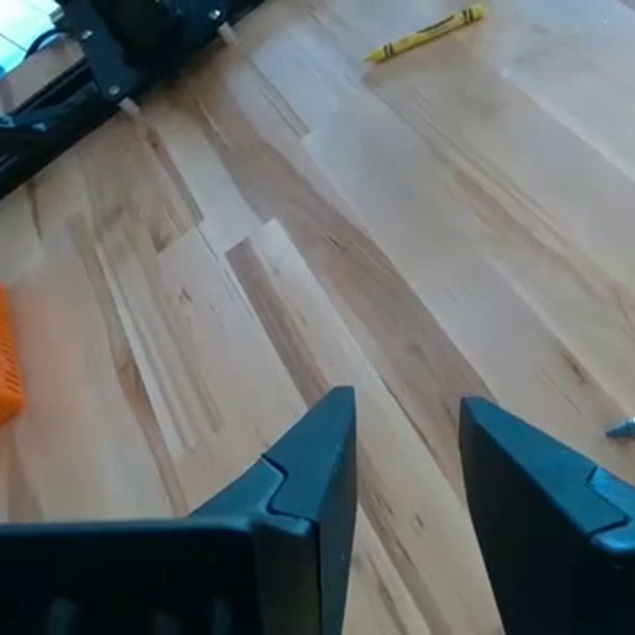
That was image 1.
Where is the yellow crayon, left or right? Right.
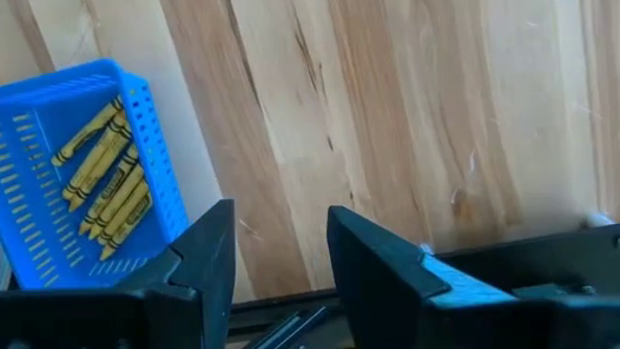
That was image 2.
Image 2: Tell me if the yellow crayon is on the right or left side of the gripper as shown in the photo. Left.
